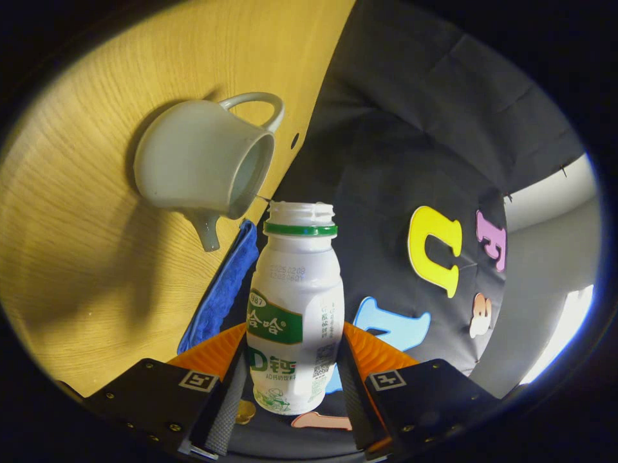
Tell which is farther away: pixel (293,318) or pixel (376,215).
pixel (376,215)
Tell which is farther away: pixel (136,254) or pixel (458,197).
pixel (458,197)
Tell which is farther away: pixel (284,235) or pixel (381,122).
pixel (381,122)
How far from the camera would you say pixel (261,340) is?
around 0.095 metres
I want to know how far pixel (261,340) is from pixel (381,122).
around 0.756 metres
